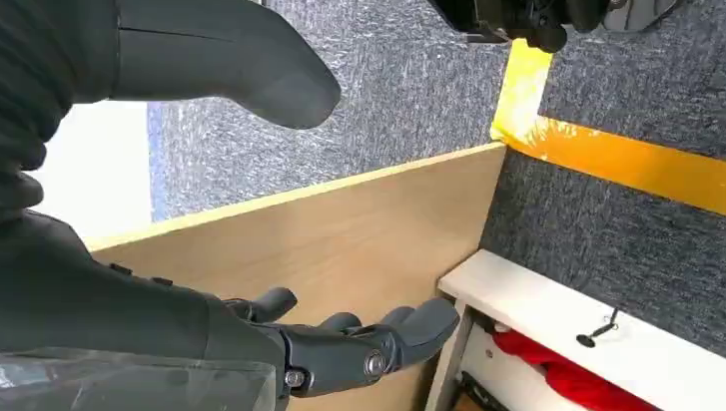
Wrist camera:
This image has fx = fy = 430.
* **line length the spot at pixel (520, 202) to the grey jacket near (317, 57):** Not in frame
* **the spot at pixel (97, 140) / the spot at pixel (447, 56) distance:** 106.6 centimetres
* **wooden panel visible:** True
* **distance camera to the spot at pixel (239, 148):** 107.3 centimetres
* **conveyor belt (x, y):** Conveyor belt not visible
